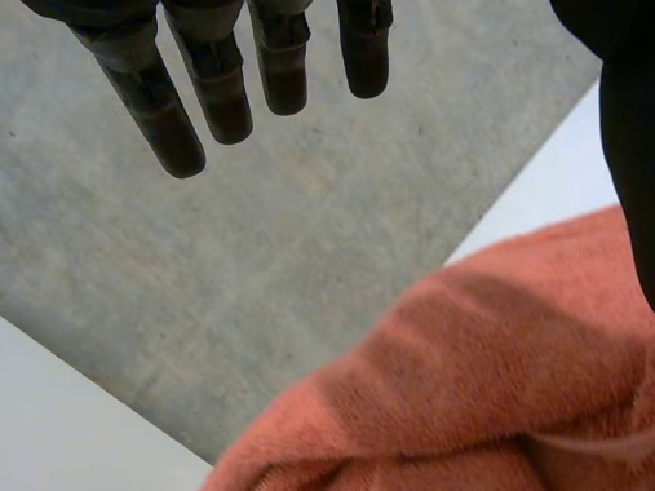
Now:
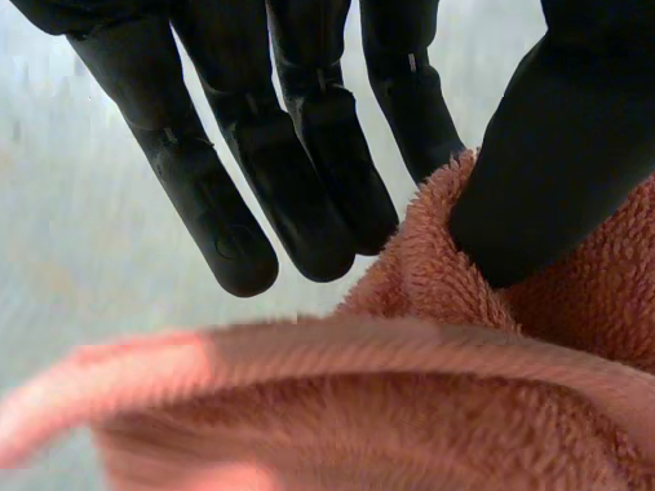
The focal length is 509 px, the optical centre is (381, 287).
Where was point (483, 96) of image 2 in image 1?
out of view
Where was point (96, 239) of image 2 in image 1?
out of view
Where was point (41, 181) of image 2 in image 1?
out of view
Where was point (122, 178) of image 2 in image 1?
out of view
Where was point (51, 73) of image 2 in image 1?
out of view
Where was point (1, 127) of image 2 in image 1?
out of view
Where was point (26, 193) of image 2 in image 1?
out of view
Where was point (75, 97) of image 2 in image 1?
out of view
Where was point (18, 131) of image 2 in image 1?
out of view
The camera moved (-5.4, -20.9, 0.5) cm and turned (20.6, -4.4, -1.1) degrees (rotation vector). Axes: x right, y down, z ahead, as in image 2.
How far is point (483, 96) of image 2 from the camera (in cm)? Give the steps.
Same point in image 1: out of view, so can't triangulate
Estimated depth ≈ 61.9 cm
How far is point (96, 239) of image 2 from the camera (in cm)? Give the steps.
Same point in image 1: out of view, so can't triangulate
Estimated depth ≈ 50.9 cm
